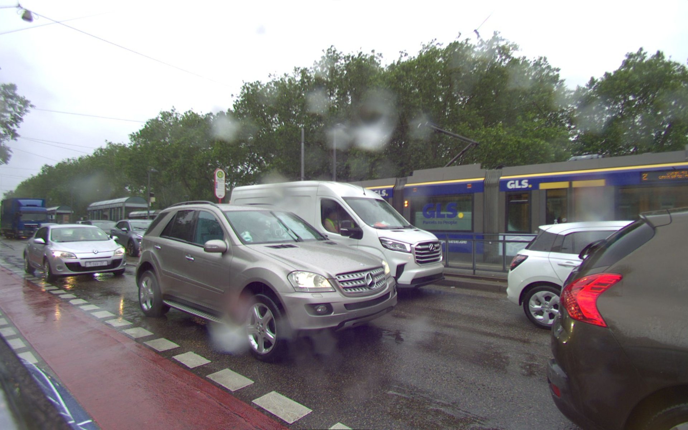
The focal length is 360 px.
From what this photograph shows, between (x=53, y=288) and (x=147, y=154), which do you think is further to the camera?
(x=147, y=154)

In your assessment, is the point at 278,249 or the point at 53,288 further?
the point at 53,288

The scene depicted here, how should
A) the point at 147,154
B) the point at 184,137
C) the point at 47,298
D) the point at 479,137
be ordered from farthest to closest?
the point at 147,154, the point at 184,137, the point at 479,137, the point at 47,298

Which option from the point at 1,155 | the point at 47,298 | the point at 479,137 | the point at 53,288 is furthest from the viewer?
the point at 1,155

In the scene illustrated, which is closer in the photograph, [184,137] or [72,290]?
[72,290]

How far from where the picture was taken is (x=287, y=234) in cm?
523

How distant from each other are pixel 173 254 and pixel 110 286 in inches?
187

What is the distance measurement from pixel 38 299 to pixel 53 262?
2.27 m

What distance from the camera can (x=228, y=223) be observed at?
4.54 meters

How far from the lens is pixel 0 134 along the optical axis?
33.5m

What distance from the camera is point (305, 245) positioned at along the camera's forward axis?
168 inches

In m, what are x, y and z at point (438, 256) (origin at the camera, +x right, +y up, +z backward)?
(1.96, -0.81, -6.98)

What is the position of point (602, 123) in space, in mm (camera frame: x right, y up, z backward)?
(31074, 10354, -42085)

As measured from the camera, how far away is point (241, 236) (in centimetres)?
434

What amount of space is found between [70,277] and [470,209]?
11.4 metres

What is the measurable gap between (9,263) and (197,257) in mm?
14783

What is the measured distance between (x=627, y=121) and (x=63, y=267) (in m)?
52.6

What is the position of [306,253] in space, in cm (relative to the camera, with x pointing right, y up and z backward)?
(-35, -42, -390)

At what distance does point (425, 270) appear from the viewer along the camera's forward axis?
6.61 m

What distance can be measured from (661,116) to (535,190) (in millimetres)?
39347

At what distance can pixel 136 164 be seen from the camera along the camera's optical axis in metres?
60.8

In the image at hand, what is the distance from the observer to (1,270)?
11.6 m

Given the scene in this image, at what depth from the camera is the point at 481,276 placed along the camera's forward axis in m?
8.44
